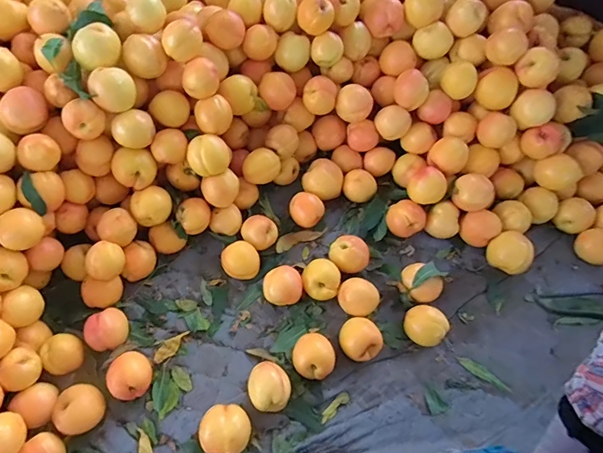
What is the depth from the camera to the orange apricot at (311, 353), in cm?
63.3
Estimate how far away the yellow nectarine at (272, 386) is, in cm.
61.2
